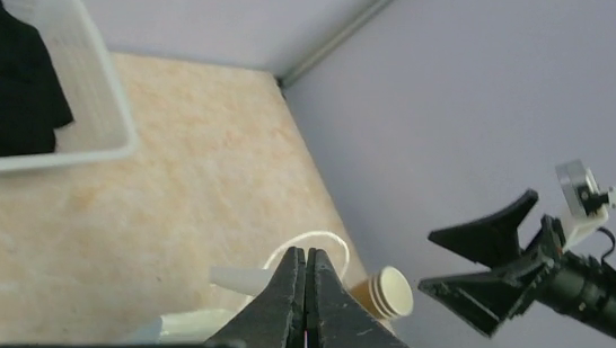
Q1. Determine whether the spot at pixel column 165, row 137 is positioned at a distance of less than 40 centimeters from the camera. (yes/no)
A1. No.

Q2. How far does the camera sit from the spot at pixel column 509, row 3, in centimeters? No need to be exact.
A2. Roughly 89 centimeters.

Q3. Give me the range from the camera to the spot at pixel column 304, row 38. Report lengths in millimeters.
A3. Roughly 1062 millimeters.

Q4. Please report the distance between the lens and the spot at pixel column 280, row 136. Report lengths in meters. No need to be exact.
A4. Roughly 1.04 meters.

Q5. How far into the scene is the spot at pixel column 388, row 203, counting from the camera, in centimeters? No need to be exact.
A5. Roughly 106 centimeters.

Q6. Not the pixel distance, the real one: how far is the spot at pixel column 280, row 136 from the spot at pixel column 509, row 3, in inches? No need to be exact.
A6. Roughly 20 inches.

